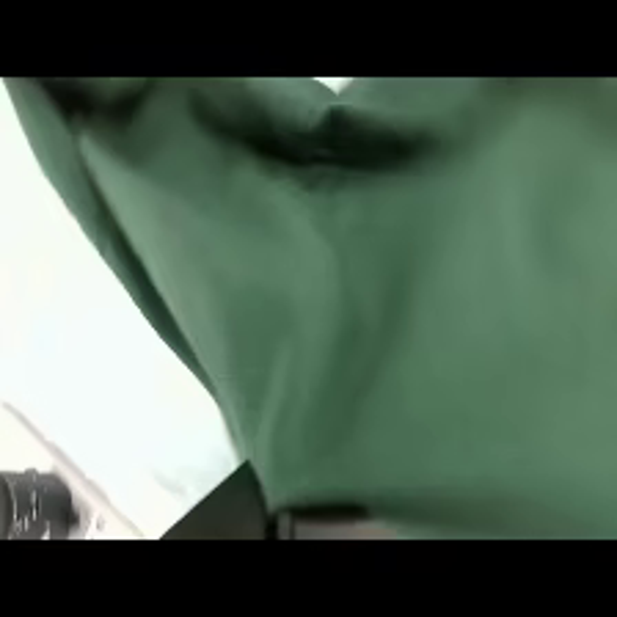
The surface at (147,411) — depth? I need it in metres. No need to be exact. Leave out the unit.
0.65
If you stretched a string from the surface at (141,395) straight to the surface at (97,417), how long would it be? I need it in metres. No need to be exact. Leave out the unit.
0.07
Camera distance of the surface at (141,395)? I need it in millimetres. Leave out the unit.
654
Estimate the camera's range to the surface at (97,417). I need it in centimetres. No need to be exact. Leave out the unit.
69
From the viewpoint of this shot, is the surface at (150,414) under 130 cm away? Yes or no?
yes
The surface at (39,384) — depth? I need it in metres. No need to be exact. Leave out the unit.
0.75
